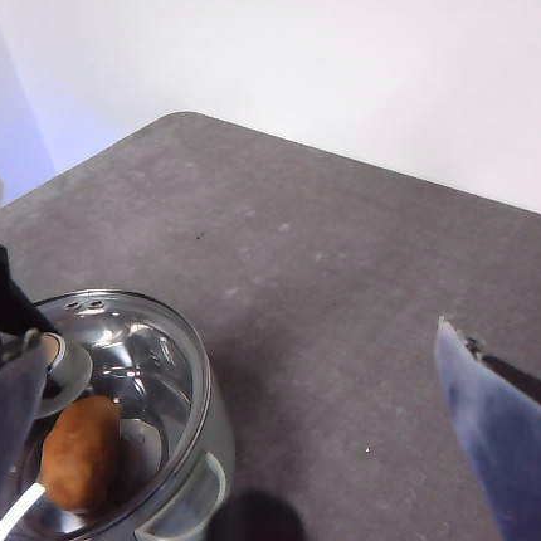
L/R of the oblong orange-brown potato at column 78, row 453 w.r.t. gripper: left
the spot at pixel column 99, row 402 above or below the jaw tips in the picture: below
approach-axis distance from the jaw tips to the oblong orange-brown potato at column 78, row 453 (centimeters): 24
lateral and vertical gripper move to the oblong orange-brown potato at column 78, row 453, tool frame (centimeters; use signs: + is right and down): -13, 24
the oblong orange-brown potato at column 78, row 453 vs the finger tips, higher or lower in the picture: lower
